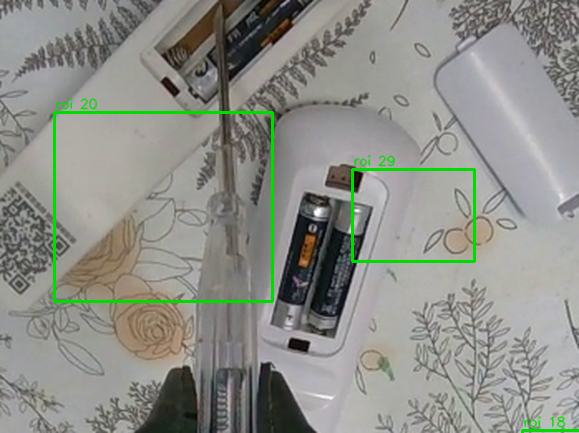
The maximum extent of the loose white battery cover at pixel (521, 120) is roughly 6.1 centimeters.
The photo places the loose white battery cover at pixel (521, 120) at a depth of 19.4 centimeters.
